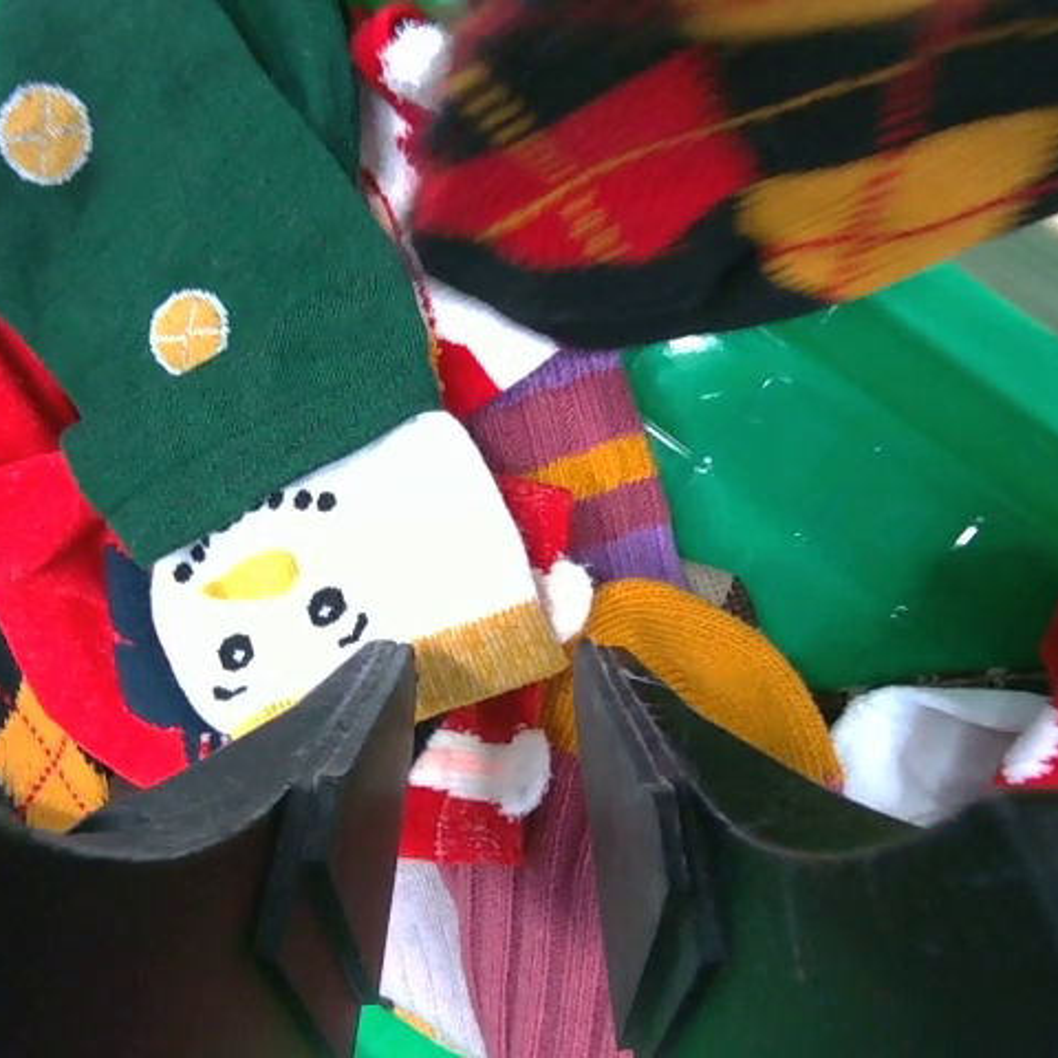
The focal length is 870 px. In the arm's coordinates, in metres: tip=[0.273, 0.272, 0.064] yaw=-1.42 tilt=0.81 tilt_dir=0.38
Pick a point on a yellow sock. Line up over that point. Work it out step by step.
Yellow sock: at (719, 662)
Going straight down, the gripper lands at: (493, 625)
Offset right in the picture ≈ 0.040 m
Offset up in the picture ≈ -0.007 m
Picture right, in the arm's axes = (cos(yaw), sin(yaw)) = (cos(-1.42), sin(-1.42)) = (0.150, -0.989)
Picture up, in the arm's axes = (-sin(yaw), cos(yaw)) = (0.989, 0.150)
Move = offset right × picture right + offset up × picture up = 0.040 × (0.150, -0.989) + (-0.007) × (0.989, 0.150) = (-0.001, -0.041) m
Goal = tip + move = (0.273, 0.272) + (-0.001, -0.041) = (0.272, 0.231) m
Length of the move = √((-0.001)² + (-0.041)²) = 0.041 m
Lined up already (within 0.02 m)? 0.041 ≥ 0.02, so no
